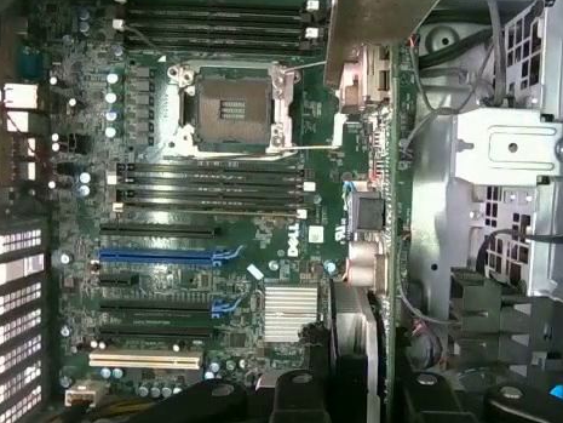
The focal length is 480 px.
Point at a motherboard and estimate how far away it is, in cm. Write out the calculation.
Location: (222, 186)
Endpoints: (45, 194), (409, 194)
Apparent size = 409 - 45 = 364 px
Actual size: about 28.8 cm
Distance from the camera = focal length * actual size / apparent size = 480 * 28.8 / 364 = 38.0 cm
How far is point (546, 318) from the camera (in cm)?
30.7
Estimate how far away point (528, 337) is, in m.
0.31
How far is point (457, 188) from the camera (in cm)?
39.6
